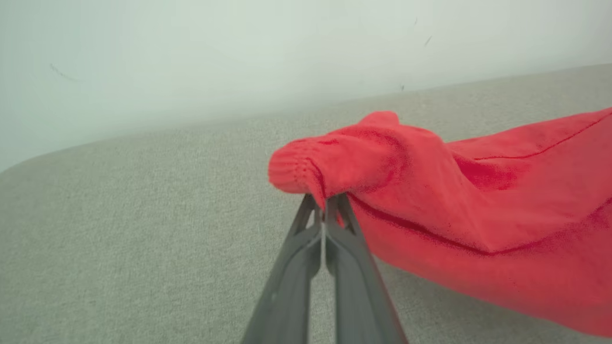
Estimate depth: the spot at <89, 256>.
approx. 229 millimeters
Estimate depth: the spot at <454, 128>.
approx. 307 millimeters
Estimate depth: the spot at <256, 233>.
approx. 230 millimeters
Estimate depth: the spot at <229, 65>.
approx. 440 millimeters
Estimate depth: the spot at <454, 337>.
approx. 176 millimeters
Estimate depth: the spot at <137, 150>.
approx. 313 millimeters
